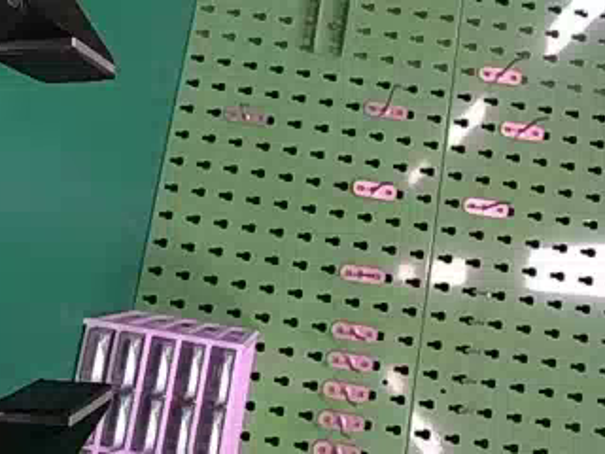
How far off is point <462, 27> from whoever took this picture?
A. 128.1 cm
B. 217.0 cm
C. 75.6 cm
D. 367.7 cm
C

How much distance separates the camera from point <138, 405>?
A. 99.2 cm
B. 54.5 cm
B

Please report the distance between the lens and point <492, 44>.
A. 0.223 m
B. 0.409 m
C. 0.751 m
C

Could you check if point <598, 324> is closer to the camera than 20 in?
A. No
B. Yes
A

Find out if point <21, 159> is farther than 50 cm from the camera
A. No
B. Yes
A

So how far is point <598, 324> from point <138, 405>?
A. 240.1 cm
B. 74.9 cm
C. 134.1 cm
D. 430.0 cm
B

